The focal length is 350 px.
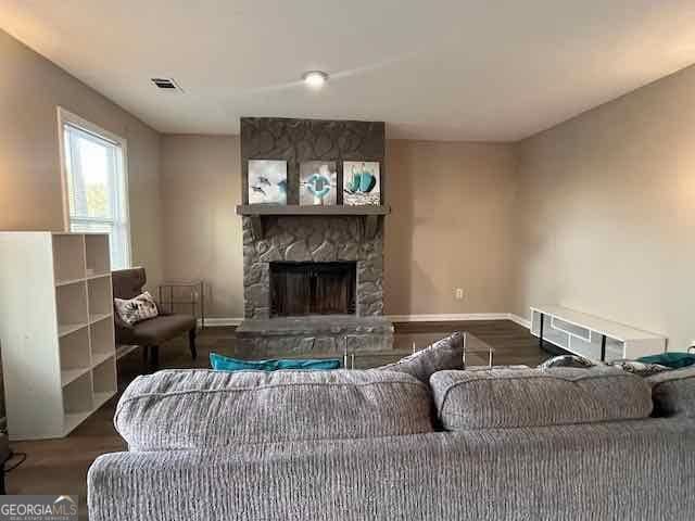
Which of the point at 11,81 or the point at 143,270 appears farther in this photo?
the point at 143,270

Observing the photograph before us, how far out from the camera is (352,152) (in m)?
3.93

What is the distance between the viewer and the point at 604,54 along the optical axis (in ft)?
7.86

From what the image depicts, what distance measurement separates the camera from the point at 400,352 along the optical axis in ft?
9.36

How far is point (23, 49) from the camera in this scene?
2.25m

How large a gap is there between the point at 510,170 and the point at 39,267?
5.03m

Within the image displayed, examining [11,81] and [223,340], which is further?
[223,340]

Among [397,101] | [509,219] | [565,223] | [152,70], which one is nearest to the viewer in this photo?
[152,70]

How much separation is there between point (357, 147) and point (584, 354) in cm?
311

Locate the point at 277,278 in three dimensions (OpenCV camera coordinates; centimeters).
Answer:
(-82, 21, 413)

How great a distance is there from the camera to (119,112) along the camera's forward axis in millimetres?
3420

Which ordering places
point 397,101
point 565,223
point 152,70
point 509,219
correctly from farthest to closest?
point 509,219
point 565,223
point 397,101
point 152,70

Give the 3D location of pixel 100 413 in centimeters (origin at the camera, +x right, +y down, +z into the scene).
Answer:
(-172, 106, 245)

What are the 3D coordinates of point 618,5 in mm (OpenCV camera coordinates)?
(1449, -1362, 1878)

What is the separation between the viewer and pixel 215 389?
0.89 meters

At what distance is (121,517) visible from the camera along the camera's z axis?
743 millimetres

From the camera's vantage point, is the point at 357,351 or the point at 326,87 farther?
the point at 357,351

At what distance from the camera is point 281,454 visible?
787mm

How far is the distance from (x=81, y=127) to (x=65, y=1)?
1252mm

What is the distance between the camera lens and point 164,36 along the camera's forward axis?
2.15 m

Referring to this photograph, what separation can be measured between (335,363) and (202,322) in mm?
3554

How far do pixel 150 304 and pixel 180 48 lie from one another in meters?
2.21

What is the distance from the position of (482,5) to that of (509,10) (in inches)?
6.6
